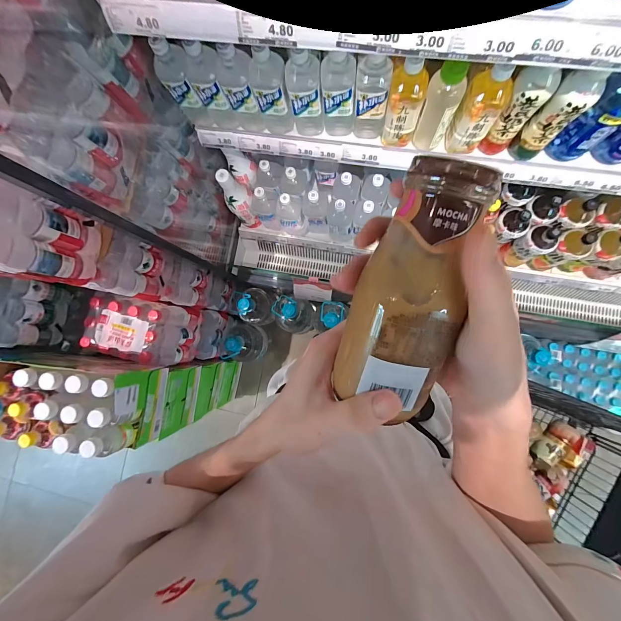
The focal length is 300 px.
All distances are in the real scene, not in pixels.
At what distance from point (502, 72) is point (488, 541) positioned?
63.4 cm

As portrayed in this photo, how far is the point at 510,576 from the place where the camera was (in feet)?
0.725

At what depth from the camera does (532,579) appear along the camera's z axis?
217mm

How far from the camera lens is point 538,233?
0.818 meters

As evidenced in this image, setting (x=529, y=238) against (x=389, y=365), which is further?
(x=529, y=238)

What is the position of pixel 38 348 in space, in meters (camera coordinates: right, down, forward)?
(-0.743, 0.104, 0.830)

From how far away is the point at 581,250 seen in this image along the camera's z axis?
2.653 ft

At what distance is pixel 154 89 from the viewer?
636 millimetres

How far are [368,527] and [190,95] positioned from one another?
0.799 meters

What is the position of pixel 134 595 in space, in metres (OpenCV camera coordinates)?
(-0.112, 0.181, 0.193)

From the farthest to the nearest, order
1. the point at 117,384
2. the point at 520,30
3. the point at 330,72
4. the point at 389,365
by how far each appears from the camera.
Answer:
the point at 117,384
the point at 330,72
the point at 520,30
the point at 389,365

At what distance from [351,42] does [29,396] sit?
0.960 metres

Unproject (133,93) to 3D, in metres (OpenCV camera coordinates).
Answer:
(-0.342, -0.421, 0.589)

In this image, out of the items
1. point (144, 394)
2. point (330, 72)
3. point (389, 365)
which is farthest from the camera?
point (144, 394)

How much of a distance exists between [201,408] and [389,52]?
112.5 centimetres

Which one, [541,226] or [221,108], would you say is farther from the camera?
[541,226]

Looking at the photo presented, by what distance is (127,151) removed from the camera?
24.30 inches

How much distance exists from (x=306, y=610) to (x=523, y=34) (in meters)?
0.628

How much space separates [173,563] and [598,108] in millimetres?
835

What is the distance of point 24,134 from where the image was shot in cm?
45.5

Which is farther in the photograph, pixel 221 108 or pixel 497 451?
pixel 221 108

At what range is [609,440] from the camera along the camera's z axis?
86.6 centimetres

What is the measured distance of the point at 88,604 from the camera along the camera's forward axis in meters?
0.181
